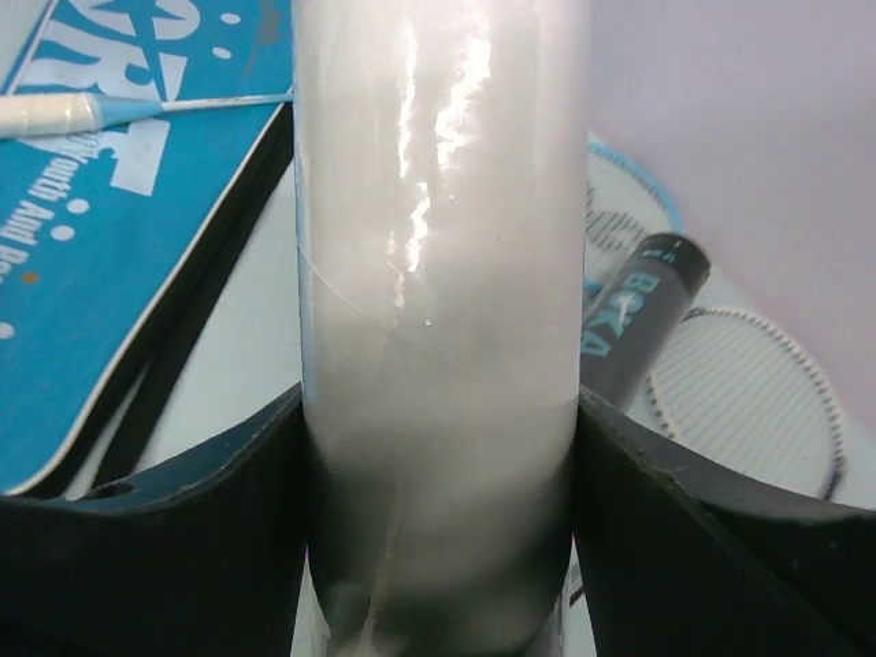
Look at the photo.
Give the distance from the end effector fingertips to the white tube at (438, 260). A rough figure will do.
6 cm.
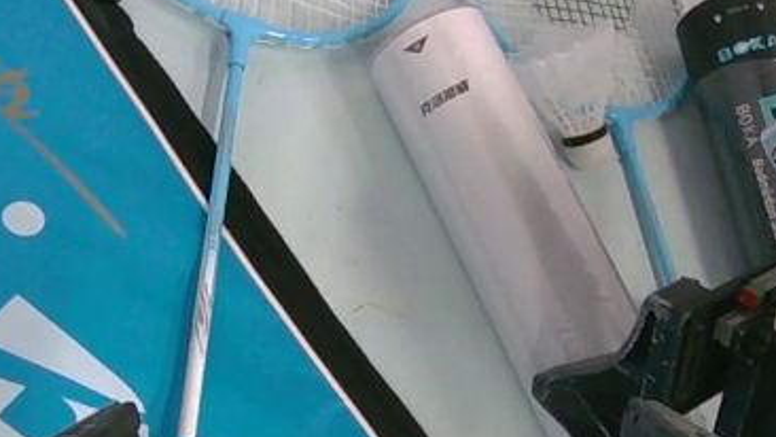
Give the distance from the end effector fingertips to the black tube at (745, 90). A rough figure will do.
44 cm.
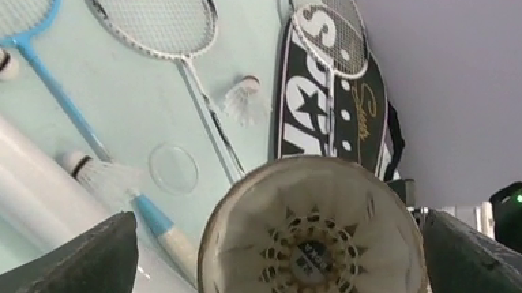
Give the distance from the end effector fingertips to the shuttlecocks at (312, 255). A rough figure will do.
2 cm.
